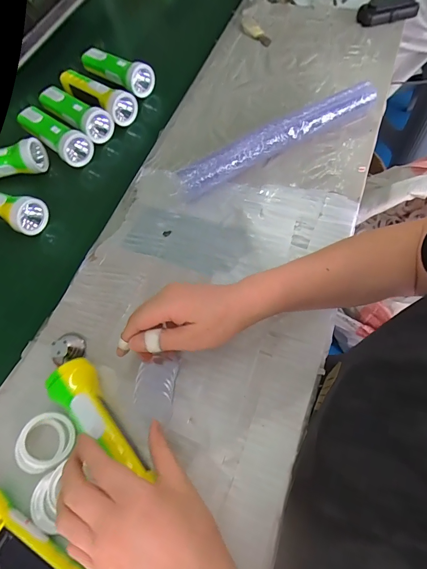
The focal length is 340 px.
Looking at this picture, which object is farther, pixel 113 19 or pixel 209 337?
pixel 113 19

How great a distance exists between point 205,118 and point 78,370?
407 mm

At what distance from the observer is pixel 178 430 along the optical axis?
36.6 cm

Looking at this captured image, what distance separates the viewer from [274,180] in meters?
0.498

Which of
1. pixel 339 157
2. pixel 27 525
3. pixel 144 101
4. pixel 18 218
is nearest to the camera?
pixel 27 525

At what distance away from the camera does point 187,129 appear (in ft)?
1.720

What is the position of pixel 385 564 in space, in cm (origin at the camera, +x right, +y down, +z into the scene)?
(8.4, 13.7, 16.7)

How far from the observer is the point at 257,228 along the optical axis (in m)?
0.465

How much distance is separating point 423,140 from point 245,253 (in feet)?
3.518

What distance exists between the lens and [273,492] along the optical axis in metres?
0.331

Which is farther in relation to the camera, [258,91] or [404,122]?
[404,122]

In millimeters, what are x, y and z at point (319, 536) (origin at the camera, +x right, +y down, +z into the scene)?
(63, 149, 202)

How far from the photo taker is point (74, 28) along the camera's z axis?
0.659m

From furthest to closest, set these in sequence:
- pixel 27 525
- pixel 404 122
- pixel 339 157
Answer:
1. pixel 404 122
2. pixel 339 157
3. pixel 27 525

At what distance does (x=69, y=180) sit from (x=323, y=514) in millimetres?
536

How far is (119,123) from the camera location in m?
0.529

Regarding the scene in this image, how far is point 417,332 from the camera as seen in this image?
0.229m

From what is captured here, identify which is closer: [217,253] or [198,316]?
[198,316]

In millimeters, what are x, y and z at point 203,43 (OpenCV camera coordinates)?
(-23, -584, 824)

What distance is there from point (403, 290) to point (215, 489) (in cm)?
28.5

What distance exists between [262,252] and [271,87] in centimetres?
27.6

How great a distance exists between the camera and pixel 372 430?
0.696 ft

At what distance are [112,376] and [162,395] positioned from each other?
0.212 ft
